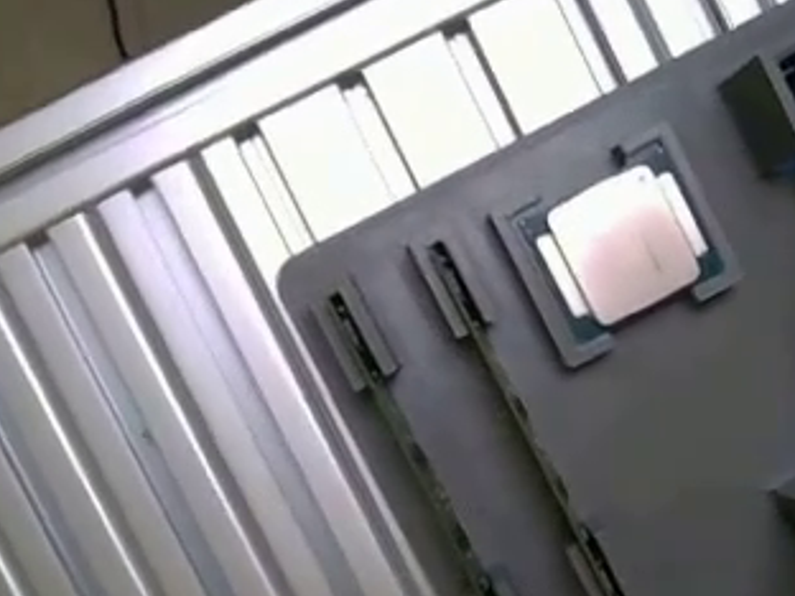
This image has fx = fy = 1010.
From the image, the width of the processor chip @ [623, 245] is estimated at 2 in.
